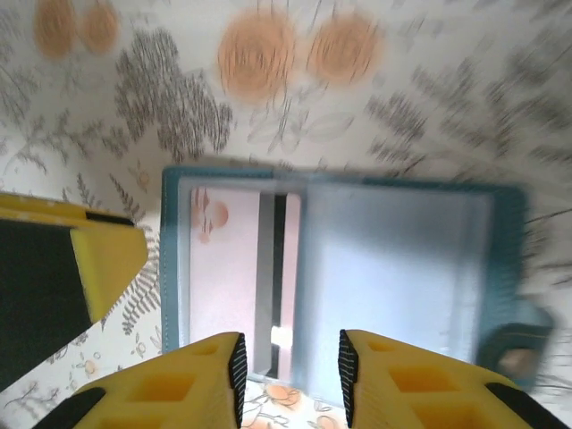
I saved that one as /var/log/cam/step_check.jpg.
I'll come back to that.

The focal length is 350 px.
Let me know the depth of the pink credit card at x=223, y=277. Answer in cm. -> 16.6 centimetres
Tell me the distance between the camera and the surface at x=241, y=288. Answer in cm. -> 16.2 centimetres
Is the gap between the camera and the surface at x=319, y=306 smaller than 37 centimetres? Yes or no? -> yes
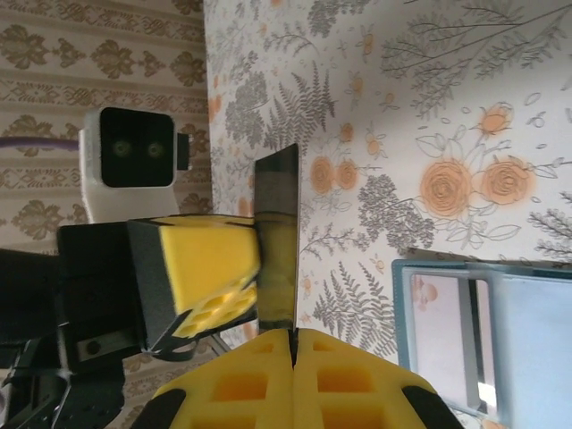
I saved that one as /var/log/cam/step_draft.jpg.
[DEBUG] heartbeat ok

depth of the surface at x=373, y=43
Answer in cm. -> 29.3 centimetres
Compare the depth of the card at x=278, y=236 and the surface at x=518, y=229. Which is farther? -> the surface at x=518, y=229
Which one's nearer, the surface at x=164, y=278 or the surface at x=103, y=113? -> the surface at x=164, y=278
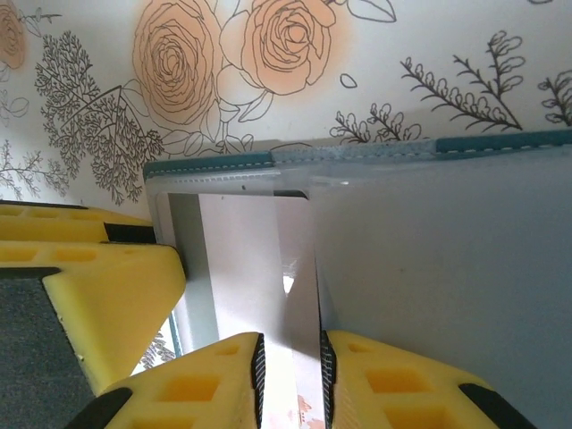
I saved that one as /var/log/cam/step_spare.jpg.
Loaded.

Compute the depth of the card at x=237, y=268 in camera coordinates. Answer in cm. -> 10.1 centimetres
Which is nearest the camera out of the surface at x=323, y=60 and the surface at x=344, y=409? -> the surface at x=344, y=409
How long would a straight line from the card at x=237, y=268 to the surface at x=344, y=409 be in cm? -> 5.0 centimetres
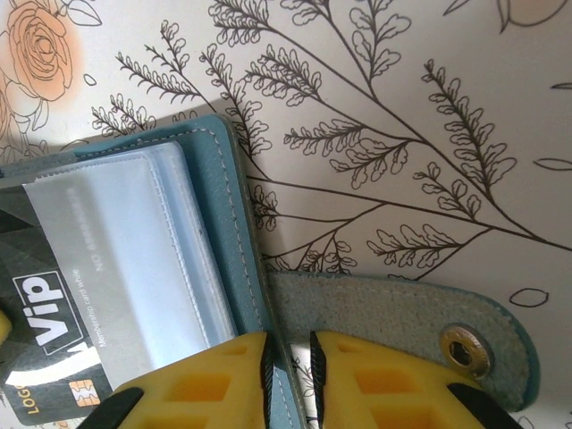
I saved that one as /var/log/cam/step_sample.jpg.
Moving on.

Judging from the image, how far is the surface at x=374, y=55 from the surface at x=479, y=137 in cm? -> 2.4 centimetres
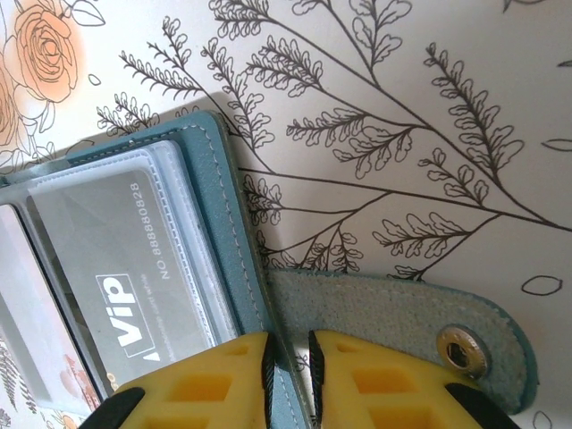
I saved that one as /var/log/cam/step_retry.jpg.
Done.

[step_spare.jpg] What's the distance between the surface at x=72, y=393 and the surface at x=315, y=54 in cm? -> 9.8 centimetres
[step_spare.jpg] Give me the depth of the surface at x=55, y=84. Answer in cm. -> 14.7 centimetres
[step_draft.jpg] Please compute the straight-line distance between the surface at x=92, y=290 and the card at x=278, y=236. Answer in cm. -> 10.3 centimetres
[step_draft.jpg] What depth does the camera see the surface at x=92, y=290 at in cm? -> 16.1 centimetres
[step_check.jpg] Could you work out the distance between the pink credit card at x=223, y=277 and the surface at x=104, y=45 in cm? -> 15.1 centimetres
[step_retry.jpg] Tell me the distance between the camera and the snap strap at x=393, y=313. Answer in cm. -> 7.6 centimetres
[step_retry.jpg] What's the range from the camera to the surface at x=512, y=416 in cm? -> 7.6 centimetres
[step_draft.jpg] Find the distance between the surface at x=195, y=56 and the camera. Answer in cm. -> 70.4 centimetres
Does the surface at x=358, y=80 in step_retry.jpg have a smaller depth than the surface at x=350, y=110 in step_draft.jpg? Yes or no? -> yes
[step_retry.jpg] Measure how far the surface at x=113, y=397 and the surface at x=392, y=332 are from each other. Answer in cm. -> 5.7 centimetres
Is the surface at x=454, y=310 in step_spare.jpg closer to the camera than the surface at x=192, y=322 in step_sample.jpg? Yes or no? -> yes
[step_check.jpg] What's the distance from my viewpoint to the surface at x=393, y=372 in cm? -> 7.0 centimetres
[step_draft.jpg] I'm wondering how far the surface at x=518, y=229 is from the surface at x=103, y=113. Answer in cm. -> 24.0 centimetres
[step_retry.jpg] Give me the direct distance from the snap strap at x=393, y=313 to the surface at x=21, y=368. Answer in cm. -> 16.4 centimetres
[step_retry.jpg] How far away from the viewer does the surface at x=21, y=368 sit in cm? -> 15.0 centimetres
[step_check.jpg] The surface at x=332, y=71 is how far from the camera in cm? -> 14.6 centimetres
